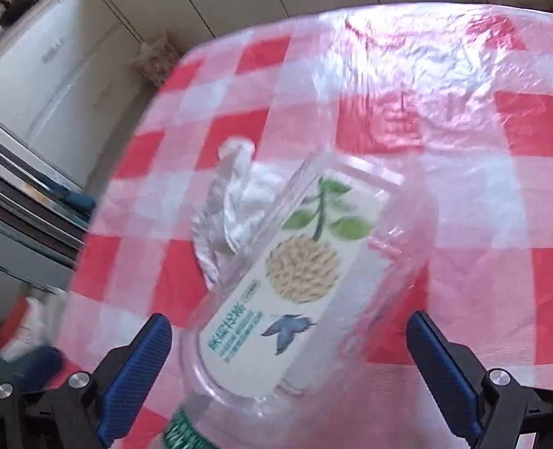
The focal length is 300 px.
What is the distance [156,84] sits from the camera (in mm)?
1250

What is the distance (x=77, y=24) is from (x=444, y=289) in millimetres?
1517

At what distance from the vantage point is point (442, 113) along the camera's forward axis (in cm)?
15.9

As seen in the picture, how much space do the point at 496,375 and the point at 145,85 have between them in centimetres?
160.7

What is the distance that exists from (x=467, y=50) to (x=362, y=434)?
263 millimetres

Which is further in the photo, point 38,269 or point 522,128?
point 38,269

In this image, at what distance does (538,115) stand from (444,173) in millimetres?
88

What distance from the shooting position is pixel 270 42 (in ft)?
0.892

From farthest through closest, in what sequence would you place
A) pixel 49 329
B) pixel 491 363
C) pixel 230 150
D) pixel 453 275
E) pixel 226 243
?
pixel 49 329, pixel 230 150, pixel 226 243, pixel 453 275, pixel 491 363

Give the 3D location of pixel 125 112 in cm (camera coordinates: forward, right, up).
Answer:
(122.7, -70.6, 52.6)

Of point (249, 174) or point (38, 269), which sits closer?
point (249, 174)

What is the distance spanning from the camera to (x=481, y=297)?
0.359ft

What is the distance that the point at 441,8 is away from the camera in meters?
0.206

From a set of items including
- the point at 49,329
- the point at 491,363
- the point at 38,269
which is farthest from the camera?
the point at 38,269

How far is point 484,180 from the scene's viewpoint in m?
0.131

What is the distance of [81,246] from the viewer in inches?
20.25

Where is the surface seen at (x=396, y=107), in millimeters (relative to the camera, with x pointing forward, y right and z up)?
(174, 76, 76)

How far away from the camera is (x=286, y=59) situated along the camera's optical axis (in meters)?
0.245

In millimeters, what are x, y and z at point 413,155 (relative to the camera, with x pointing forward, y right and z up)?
(155, 76, 39)

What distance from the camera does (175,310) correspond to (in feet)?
0.563

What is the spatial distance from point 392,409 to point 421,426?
1.6cm

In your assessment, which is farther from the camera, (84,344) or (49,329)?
(49,329)

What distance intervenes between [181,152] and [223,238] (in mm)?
102
